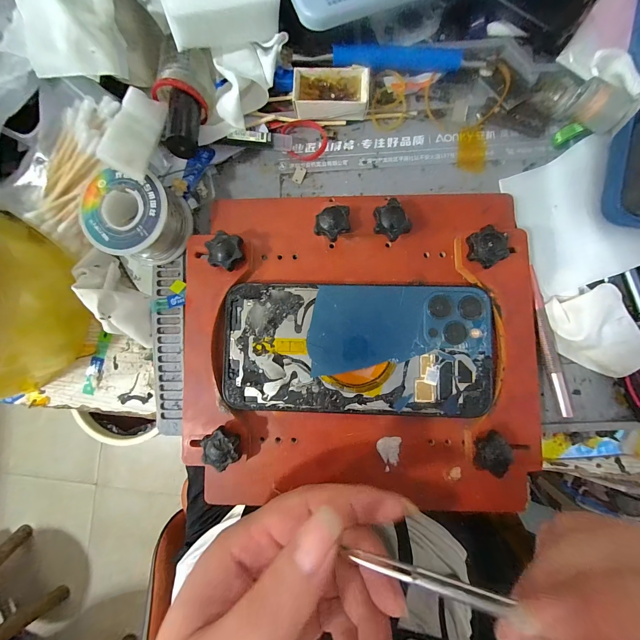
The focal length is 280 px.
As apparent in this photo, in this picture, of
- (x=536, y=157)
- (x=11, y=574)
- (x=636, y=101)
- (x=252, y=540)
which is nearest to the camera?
(x=252, y=540)

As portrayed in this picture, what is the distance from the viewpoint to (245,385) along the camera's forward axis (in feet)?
0.565

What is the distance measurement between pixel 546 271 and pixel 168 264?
0.837 ft

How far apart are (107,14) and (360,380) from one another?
0.253 meters

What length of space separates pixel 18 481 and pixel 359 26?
61.03 inches

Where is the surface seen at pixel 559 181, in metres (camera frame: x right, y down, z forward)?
(0.156, -0.090, 0.183)

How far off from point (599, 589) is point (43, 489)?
144.9 centimetres

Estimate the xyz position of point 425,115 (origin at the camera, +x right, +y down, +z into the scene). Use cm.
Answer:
(7.2, -14.1, 19.2)

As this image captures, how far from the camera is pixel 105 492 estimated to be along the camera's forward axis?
3.170ft

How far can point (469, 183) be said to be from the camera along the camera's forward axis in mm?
192

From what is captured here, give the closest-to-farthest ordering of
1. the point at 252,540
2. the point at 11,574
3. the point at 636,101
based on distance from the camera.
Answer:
1. the point at 252,540
2. the point at 636,101
3. the point at 11,574

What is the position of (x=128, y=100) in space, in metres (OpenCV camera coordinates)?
(-0.108, -0.124, 0.158)

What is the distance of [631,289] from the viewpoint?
0.175m

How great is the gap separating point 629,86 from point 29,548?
5.251 ft

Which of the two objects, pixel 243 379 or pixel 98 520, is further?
pixel 98 520

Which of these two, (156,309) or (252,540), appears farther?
(156,309)

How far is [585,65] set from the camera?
169 millimetres

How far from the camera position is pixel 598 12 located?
6.70 inches

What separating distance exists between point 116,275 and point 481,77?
0.930ft

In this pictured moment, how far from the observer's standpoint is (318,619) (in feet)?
0.466

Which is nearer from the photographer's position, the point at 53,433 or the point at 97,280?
the point at 97,280

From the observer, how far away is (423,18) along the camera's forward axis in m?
0.186

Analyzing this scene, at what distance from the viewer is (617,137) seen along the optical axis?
16.6 cm
